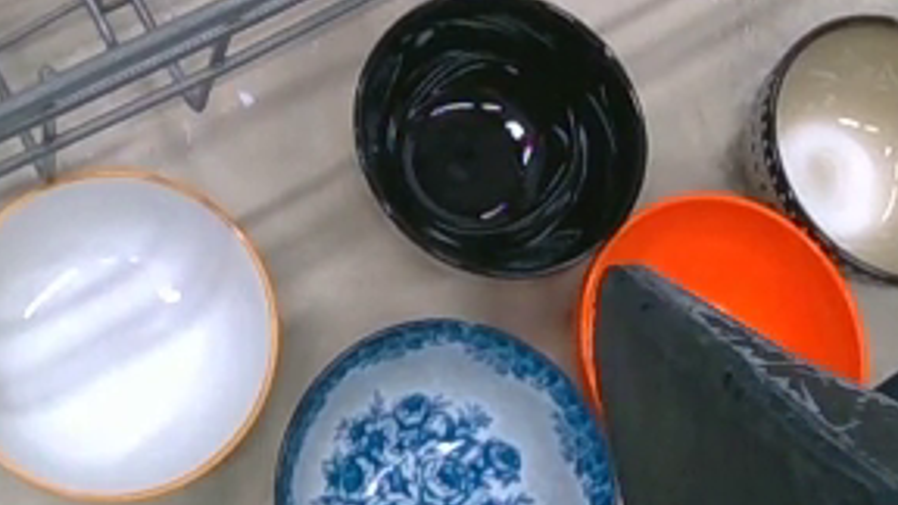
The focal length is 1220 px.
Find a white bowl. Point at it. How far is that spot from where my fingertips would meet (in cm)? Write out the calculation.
Where the fingertips would meet: pixel (232, 292), depth ≈ 14.8 cm
White bowl: pixel (113, 310), depth ≈ 45.2 cm
Forward = object depth - fingertip depth = 45.2 - 14.8 = 30.4 cm
Right of the fingertips ≈ -6.1 cm
Down from the fingertips ≈ 5.8 cm
Distance = √(forward² + right² + down²) = √(30.4² + (-6.1)² + 5.8²) = 31.5 cm
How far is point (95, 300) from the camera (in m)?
0.451
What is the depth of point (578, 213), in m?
0.460
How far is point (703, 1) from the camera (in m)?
0.556
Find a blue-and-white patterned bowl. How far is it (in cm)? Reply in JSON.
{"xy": [447, 484], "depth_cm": 45.5}
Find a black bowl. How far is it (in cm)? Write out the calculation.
Position in the image: (494, 107)
Edge pixels: (392, 28), (604, 239)
Size in pixels = √((604 - 392)² + (239 - 28)²) = 299 px
Physical size ≈ 11.1 cm
Distance from the camera = focal length · physical size / size in pixels = 1220 · 11.1 / 299 = 45.3 cm
